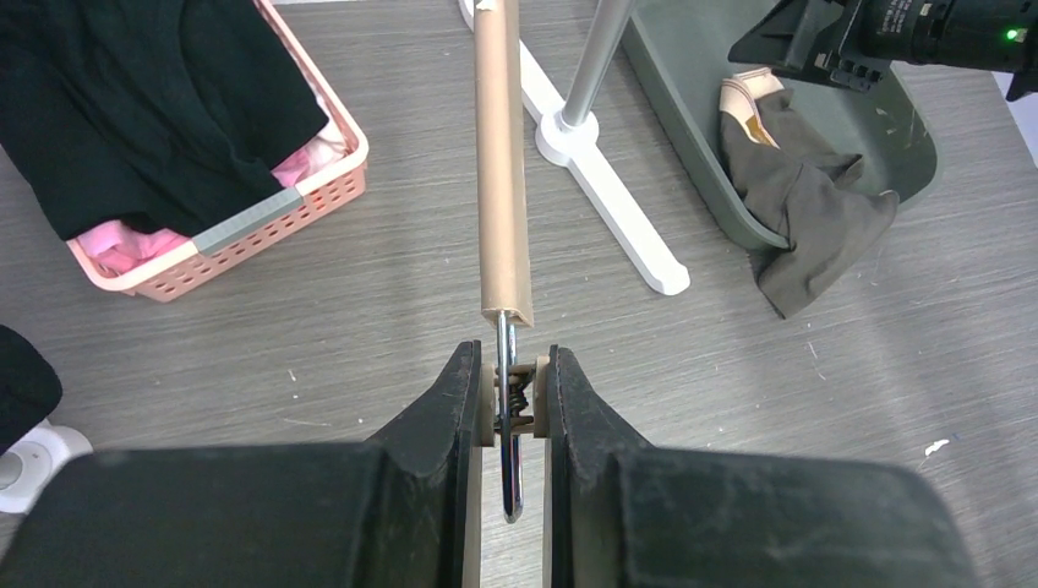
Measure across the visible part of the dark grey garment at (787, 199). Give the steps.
True size ≈ 18.1 cm
Endpoints: (721, 128), (849, 266)
Size in pixels = √((849 - 721)² + (266 - 128)²) = 188 px
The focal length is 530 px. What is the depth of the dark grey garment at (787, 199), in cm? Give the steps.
Distance from the camera = focal length × true size / size in pixels = 530 × 18.1 / 188 = 51.0 cm
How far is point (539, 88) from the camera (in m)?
0.522
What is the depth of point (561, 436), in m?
0.084
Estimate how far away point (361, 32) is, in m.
0.530
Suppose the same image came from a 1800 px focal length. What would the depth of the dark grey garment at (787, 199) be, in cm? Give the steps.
Distance from the camera = focal length × true size / size in pixels = 1800 × 18.1 / 188 = 173.3 cm
